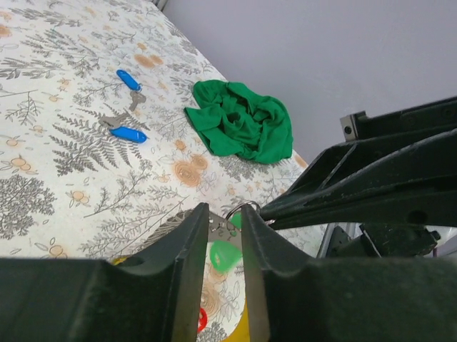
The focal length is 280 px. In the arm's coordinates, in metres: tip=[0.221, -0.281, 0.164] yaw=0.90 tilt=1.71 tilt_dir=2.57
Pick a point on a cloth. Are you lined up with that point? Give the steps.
Cloth: pixel (245, 124)
Where the gripper would land if it went straight down: (115, 310)
Error right in the image ≈ 0.118 m
Error up in the image ≈ 0.353 m
Image right, in the arm's axes = (cos(yaw), sin(yaw)) = (cos(0.90), sin(0.90)) = (0.622, 0.783)
Image up, in the arm's axes = (-sin(yaw), cos(yaw)) = (-0.783, 0.622)
Move = error right × image right + error up × image up = 0.118 × (0.622, 0.783) + 0.353 × (-0.783, 0.622) = (-0.203, 0.312) m
New position = tip + move = (0.221, -0.281) + (-0.203, 0.312) = (0.018, 0.031) m
Distance to move = √((-0.203)² + 0.312²) = 0.372 m
Lined up (within 0.02 m)? 0.372 ≥ 0.02, so no
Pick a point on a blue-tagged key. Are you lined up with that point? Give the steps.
Blue-tagged key: pixel (123, 74)
Where the gripper would land if it went straight down: (115, 310)
Error right in the image ≈ -0.102 m (measured parallel to the ground, though from here the point appears right of the landing spot)
Error up in the image ≈ 0.342 m
Image right, in the arm's axes = (cos(yaw), sin(yaw)) = (cos(0.90), sin(0.90)) = (0.622, 0.783)
Image up, in the arm's axes = (-sin(yaw), cos(yaw)) = (-0.783, 0.622)
Move = error right × image right + error up × image up = -0.102 × (0.622, 0.783) + 0.342 × (-0.783, 0.622) = (-0.331, 0.133) m
New position = tip + move = (0.221, -0.281) + (-0.331, 0.133) = (-0.110, -0.148) m
Distance to move = √((-0.331)² + 0.133²) = 0.357 m
Lined up (within 0.02 m)? 0.357 ≥ 0.02, so no
